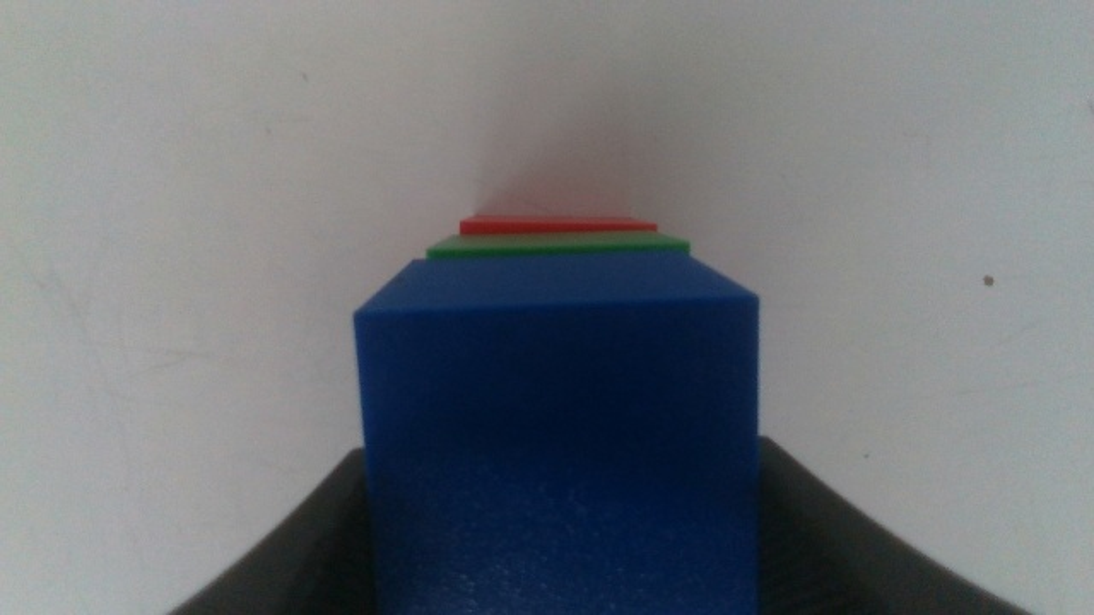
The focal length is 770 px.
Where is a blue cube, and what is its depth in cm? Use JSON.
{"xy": [556, 366], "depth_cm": 9.9}
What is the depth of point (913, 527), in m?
0.251
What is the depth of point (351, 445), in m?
0.244
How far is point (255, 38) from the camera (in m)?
0.228
